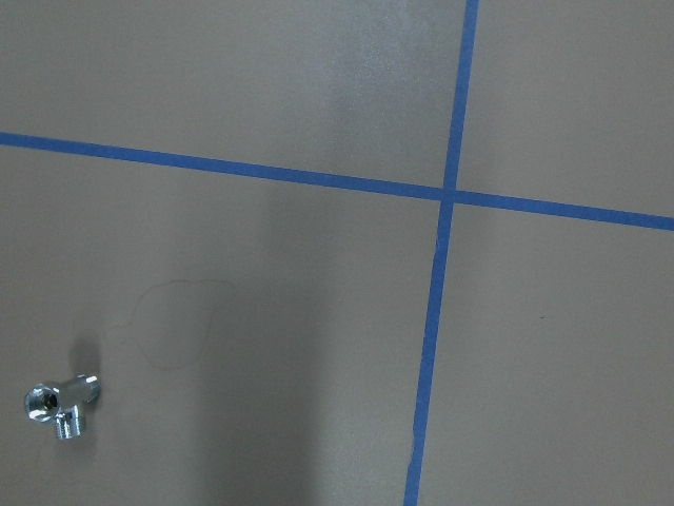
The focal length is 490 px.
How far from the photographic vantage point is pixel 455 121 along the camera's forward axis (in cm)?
38.6

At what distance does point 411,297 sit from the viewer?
377 millimetres

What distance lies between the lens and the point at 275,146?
0.388 m

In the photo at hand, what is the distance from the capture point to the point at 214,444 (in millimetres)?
372

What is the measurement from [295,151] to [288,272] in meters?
0.097

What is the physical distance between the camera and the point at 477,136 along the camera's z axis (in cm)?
38.5

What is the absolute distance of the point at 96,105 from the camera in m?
0.394

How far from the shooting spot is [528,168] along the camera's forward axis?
383mm

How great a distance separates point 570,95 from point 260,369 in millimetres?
326

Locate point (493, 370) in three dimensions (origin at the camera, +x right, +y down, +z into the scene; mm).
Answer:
(119, 91, 372)

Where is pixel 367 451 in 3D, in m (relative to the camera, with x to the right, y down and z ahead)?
(0.023, 0.152, 0.369)

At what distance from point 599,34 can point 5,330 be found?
52.8 cm

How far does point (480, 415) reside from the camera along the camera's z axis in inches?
14.54

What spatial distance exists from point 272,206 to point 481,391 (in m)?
0.216

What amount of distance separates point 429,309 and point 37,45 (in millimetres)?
384

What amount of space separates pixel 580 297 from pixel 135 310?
13.63 inches

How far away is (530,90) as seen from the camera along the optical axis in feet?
1.270

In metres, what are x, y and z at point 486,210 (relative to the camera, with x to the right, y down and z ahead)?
(0.117, -0.032, 0.381)
